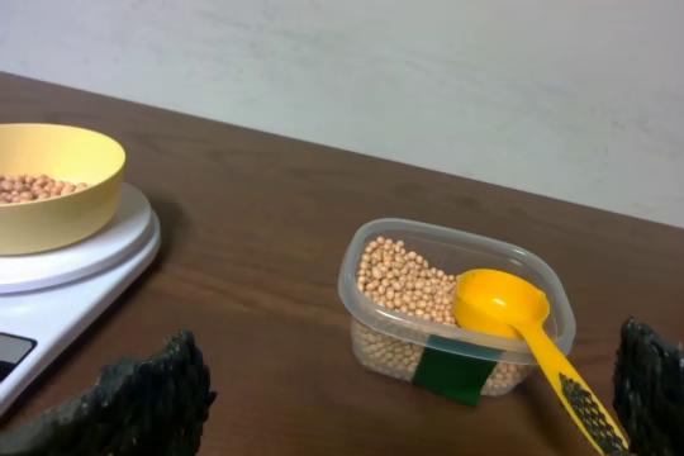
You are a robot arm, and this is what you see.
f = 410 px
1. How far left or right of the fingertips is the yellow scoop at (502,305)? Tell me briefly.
Maybe 69 mm to the right.
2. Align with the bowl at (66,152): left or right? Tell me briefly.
That's left.
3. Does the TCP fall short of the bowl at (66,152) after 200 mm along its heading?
Yes.
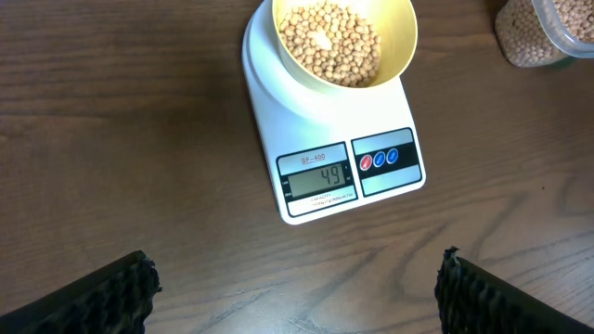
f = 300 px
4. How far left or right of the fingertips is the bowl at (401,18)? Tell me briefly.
Maybe 86 mm to the right.
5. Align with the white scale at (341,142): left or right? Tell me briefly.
That's right.
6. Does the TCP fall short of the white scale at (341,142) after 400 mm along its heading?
No.
